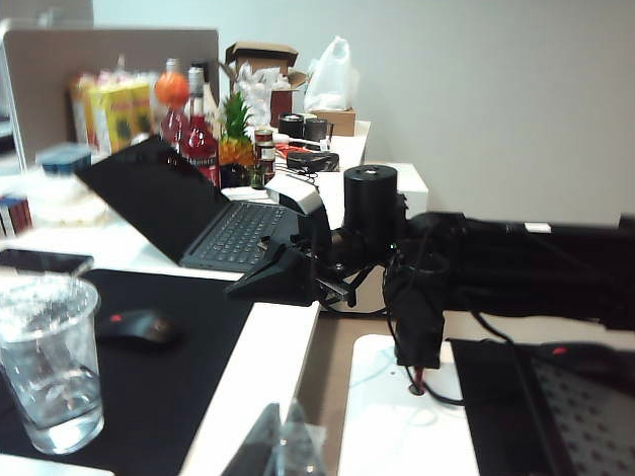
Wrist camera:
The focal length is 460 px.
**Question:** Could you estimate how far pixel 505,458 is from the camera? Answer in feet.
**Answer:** 1.5 ft

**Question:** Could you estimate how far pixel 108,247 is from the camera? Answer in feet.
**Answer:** 2.8 ft

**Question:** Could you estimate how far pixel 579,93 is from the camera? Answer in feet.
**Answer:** 6.9 ft

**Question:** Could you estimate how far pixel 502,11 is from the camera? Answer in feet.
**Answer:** 6.6 ft

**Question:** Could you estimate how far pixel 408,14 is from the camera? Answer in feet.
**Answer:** 6.7 ft

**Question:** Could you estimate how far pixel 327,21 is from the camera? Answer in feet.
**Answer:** 6.9 ft

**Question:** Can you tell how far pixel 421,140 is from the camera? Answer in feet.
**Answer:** 7.5 ft

